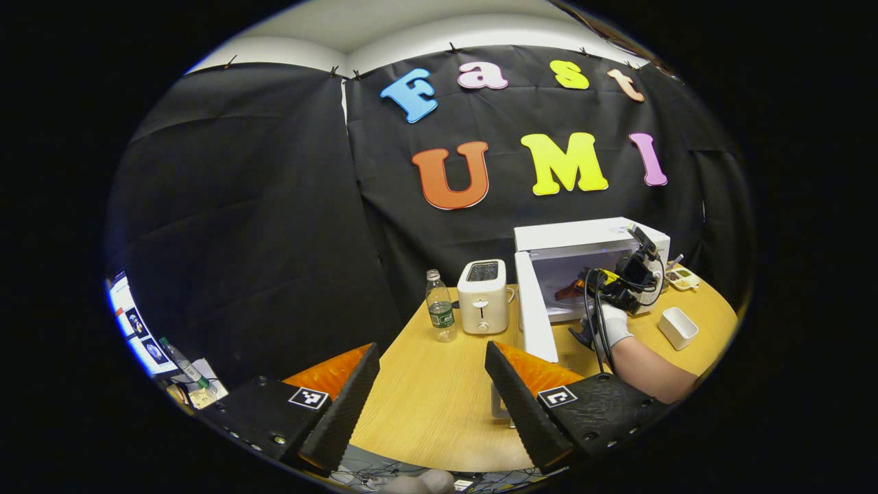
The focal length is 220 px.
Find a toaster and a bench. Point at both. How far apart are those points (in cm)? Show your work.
Toaster: pixel (483, 296), depth ≈ 47.7 cm
Bench: pixel (439, 398), depth ≈ 32.7 cm
Gap in the image plane ≈ 22.4 cm
Depth gap = 47.7 - 32.7 = 15.0 cm
Distance = √(gap in the image plane² + depth gap²) = √(22.4² + 15.0²) = 27.0 cm
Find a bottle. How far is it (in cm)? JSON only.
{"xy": [440, 305], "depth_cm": 48.0}
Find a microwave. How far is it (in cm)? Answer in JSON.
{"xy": [590, 237], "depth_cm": 41.6}
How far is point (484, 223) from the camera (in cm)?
82.2
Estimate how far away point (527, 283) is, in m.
0.30
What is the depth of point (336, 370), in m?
0.10
